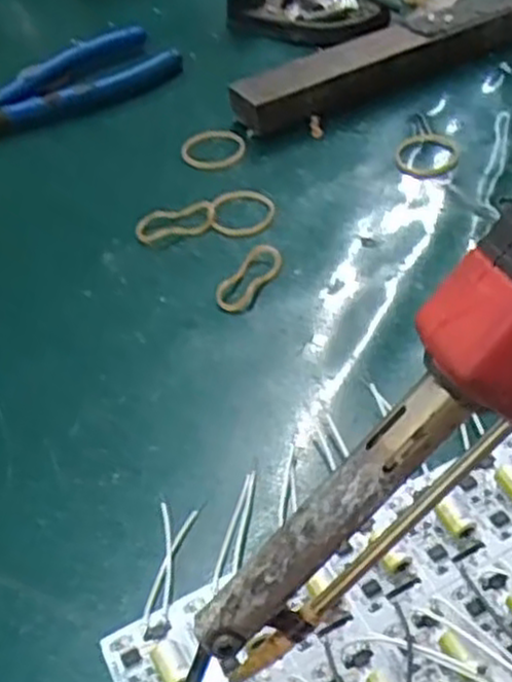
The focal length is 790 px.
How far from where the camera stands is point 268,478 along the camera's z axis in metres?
0.257

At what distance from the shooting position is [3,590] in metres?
0.239

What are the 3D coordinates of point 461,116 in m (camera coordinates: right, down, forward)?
(0.102, -0.111, 0.401)

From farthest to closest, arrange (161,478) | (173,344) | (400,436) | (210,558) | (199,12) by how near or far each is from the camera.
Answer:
(199,12) > (173,344) > (161,478) > (210,558) > (400,436)

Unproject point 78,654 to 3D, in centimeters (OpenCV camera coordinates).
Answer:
(-5.0, 8.9, 22.2)

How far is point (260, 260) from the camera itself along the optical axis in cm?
33.7

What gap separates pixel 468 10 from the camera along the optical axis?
0.437 metres

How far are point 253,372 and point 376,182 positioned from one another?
128 millimetres

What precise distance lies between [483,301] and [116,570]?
0.480 feet

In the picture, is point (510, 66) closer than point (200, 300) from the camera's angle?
No

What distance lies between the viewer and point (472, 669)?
0.196 m

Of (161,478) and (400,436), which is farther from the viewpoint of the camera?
(161,478)

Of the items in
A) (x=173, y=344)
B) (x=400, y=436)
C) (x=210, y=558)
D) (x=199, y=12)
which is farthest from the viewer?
(x=199, y=12)

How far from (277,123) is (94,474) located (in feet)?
0.703

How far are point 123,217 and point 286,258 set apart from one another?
83mm

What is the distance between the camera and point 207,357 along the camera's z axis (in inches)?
11.86

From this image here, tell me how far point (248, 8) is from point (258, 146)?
0.145 m

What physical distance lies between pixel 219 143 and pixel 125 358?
0.487 feet

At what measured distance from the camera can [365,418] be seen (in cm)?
27.0

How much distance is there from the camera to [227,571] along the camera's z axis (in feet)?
0.767

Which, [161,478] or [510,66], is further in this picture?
[510,66]

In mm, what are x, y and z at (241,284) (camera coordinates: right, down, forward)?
(-6, -22, 325)

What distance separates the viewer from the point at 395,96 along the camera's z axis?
1.369 ft
